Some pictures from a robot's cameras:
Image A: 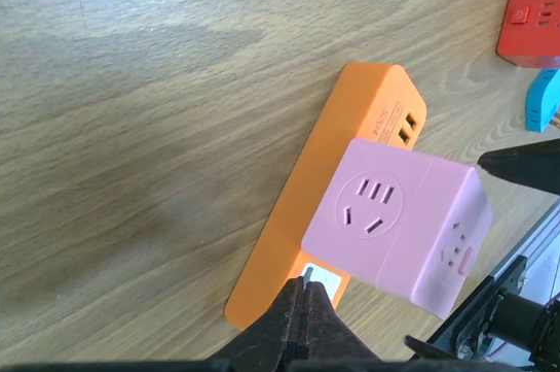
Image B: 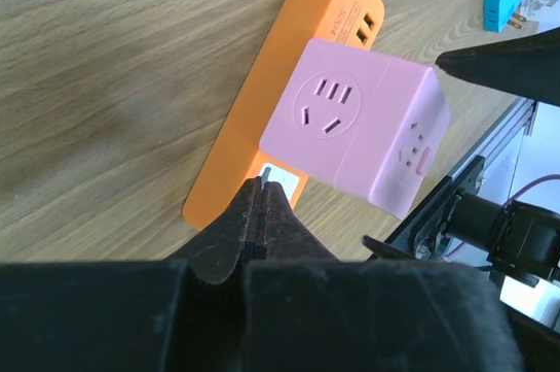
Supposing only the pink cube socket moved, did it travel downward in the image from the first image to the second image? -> no
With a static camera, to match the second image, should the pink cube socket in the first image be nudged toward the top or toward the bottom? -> toward the top
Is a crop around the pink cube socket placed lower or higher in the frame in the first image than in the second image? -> lower
